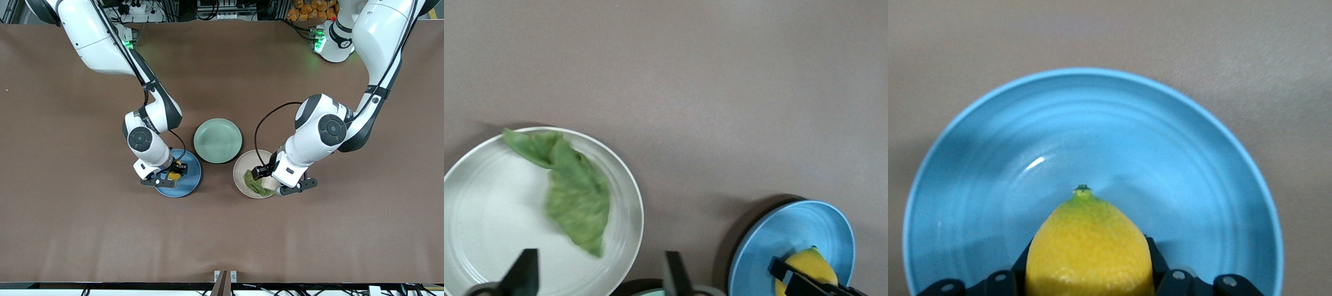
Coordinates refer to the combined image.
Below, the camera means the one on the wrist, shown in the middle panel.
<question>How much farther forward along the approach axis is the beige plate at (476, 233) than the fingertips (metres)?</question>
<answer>about 0.134 m</answer>
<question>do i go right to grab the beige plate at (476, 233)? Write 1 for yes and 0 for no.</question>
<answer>0</answer>
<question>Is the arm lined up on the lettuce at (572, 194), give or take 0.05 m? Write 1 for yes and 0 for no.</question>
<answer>1</answer>
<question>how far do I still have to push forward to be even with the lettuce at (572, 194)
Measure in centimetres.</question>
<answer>about 13.6 cm</answer>
